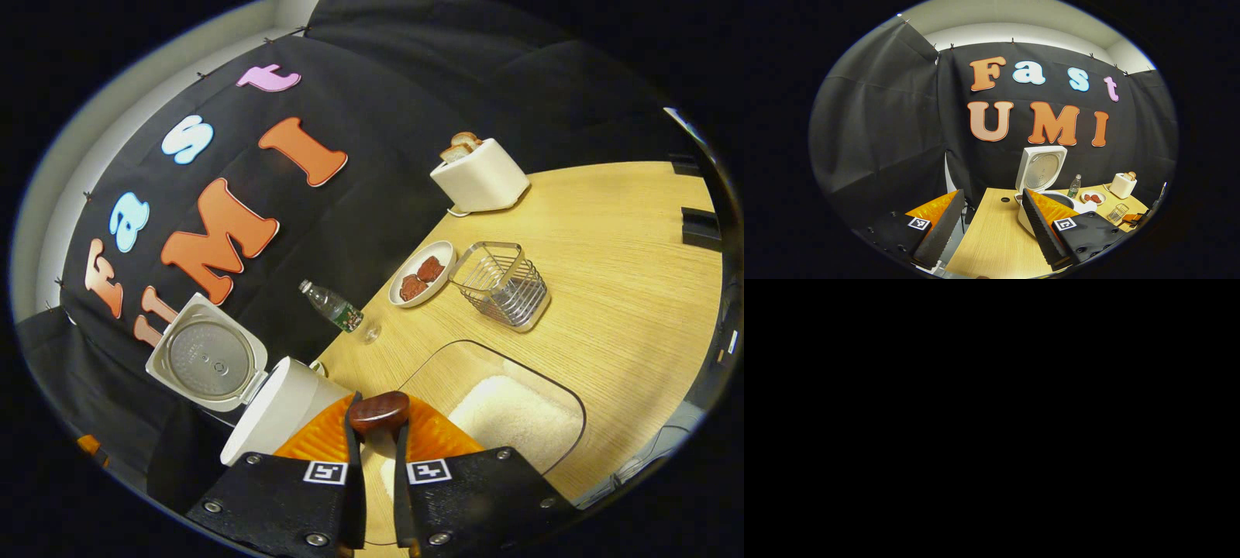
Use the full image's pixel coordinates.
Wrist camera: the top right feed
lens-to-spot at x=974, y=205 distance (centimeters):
111
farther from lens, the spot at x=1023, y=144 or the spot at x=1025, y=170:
spot at x=1023, y=144
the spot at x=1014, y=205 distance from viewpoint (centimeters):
63
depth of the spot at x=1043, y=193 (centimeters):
51
